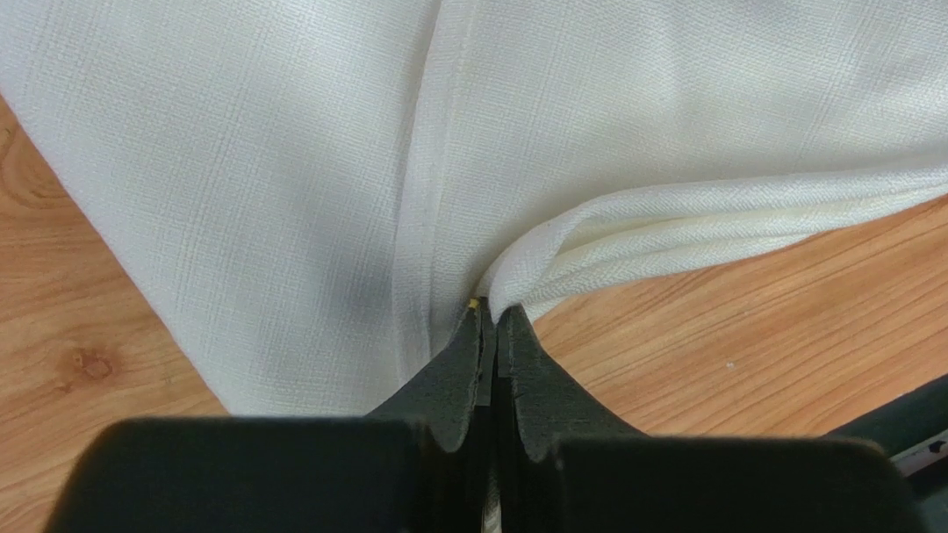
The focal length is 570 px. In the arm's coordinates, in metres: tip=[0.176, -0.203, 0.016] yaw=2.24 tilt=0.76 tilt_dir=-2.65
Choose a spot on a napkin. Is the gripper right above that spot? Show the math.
Napkin: at (260, 119)
Where the gripper would land: (496, 316)
Gap right in the image ≈ -0.057 m
Gap up in the image ≈ 0.049 m
Image right, in the arm's axes = (cos(yaw), sin(yaw)) = (cos(2.24), sin(2.24)) = (-0.620, 0.784)
Image up, in the arm's axes = (-sin(yaw), cos(yaw)) = (-0.784, -0.620)
Move = gap right · image right + gap up · image up = -0.057 · (-0.620, 0.784) + 0.049 · (-0.784, -0.620) = (-0.003, -0.075) m
Goal = tip + move = (0.176, -0.203) + (-0.003, -0.075) = (0.173, -0.278) m
Distance to move = √((-0.003)² + (-0.075)²) = 0.075 m
Lined up (within 0.02 m)? 0.075 ≥ 0.02, so no
